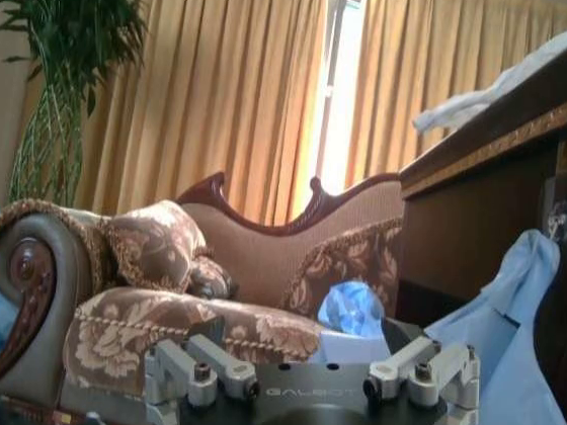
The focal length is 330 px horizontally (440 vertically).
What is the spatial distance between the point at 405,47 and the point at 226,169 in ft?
5.15

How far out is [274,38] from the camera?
99.11 inches

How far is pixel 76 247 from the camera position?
3.426 ft

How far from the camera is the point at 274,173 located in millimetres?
2481

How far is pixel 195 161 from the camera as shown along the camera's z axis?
2514mm

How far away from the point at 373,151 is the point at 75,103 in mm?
2031

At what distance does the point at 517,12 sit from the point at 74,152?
331.8 cm

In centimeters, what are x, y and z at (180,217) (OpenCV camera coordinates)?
(-48.4, 1.6, 154.7)

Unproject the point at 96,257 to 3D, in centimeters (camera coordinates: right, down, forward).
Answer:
(-62.0, 11.2, 108.5)

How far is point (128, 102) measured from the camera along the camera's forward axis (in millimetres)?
2565

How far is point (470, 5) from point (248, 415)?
10.152 feet

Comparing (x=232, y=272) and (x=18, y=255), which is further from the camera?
(x=232, y=272)

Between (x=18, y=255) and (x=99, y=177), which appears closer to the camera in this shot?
(x=18, y=255)

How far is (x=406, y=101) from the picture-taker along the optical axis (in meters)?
2.55

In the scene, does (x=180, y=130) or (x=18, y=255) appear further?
(x=180, y=130)

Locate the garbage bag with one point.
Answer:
(513, 363)

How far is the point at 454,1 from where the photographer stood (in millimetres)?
2549

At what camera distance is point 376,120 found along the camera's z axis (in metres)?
2.54
